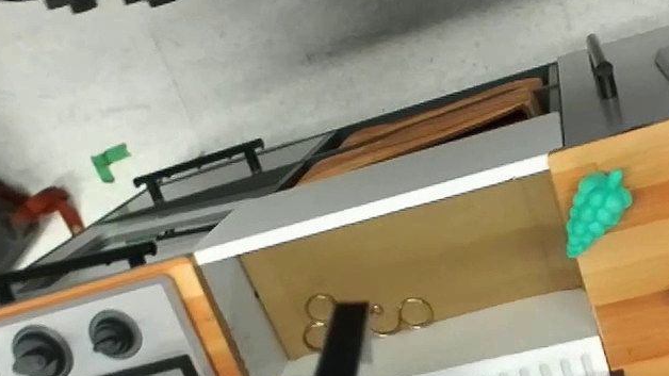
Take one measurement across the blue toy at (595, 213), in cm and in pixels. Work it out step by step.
Real size ≈ 4.0 cm
Endpoints: (577, 191), (610, 230)
Size in the image = sqrt((610 - 577)^2 + (230 - 191)^2) = 51 px
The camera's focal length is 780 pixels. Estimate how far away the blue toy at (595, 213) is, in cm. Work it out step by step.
Distance from the camera = focal length * real size / size in the image = 780 * 4.0 / 51 = 61.2 cm
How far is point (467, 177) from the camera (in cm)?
65.1
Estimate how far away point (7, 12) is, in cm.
123.9
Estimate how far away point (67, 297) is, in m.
0.74
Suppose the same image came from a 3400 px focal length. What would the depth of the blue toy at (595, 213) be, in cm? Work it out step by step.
Distance from the camera = focal length * real size / size in the image = 3400 * 4.0 / 51 = 266.7 cm
